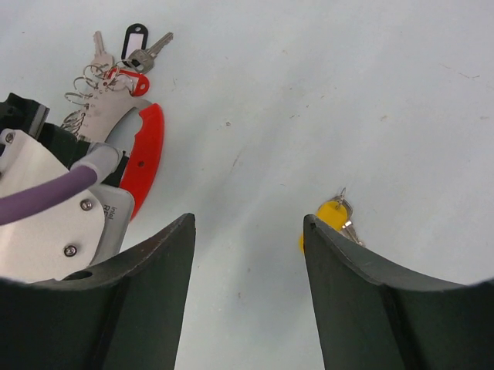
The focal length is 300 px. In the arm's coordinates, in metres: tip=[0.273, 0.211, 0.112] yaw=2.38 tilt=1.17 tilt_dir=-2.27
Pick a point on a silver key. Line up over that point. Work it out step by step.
Silver key: pixel (141, 59)
Going straight down, the gripper lands at: (265, 241)
Offset right in the picture ~ -0.118 m
Offset up in the picture ~ 0.178 m
Picture right, in the arm's axes = (cos(yaw), sin(yaw)) = (cos(2.38), sin(2.38)) = (-0.724, 0.690)
Picture up, in the arm's axes = (-sin(yaw), cos(yaw)) = (-0.690, -0.724)
Move = offset right * picture right + offset up * picture up = -0.118 * (-0.724, 0.690) + 0.178 * (-0.690, -0.724) = (-0.037, -0.210) m
Target = tip + move = (0.273, 0.211) + (-0.037, -0.210) = (0.236, 0.001) m
Distance to move = sqrt((-0.037)**2 + (-0.210)**2) = 0.213 m
Lined up already (within 0.02 m)? 0.213 >= 0.02, so no
